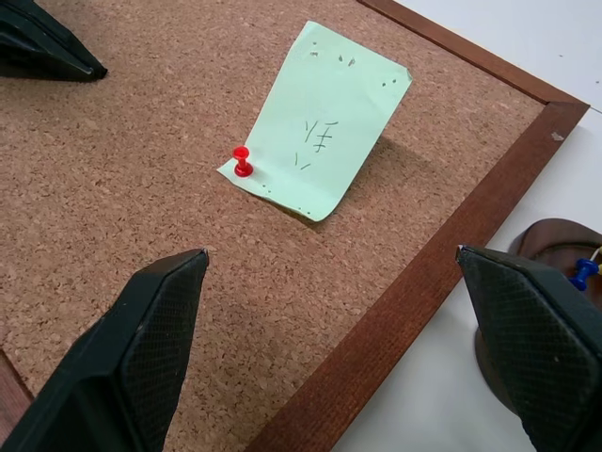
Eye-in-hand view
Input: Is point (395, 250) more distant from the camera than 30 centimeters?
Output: No.
